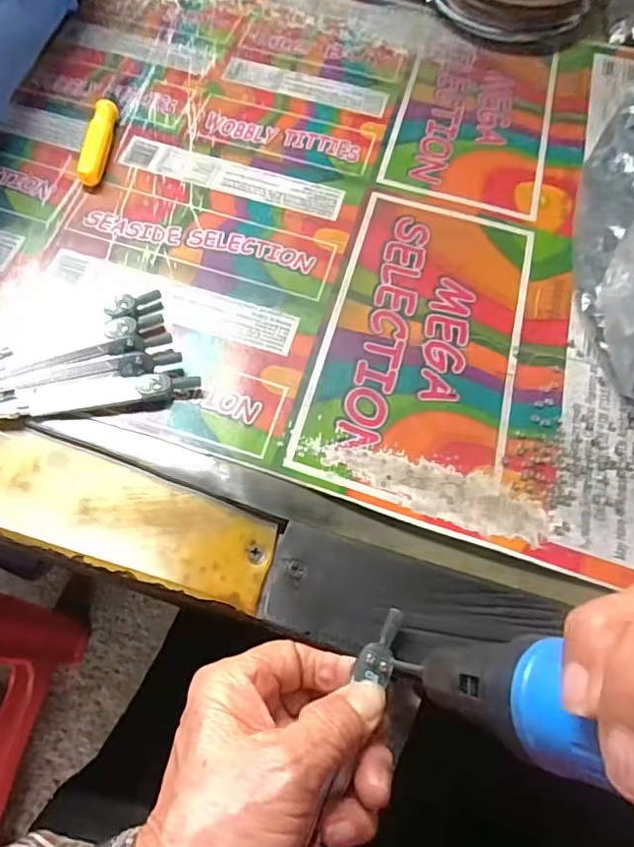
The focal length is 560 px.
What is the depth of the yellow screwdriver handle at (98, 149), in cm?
37.4
